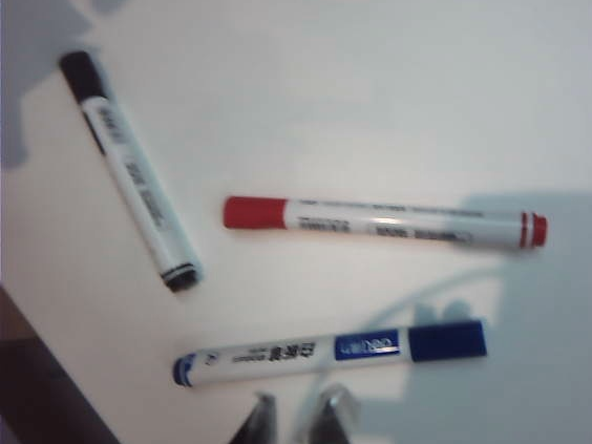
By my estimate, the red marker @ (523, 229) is 198 mm from the camera.
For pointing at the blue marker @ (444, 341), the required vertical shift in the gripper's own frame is down.
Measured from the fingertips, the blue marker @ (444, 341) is 119 mm away.
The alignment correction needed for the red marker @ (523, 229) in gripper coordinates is 82 mm right and 28 mm down.
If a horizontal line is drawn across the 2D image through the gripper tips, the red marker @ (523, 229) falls above it.
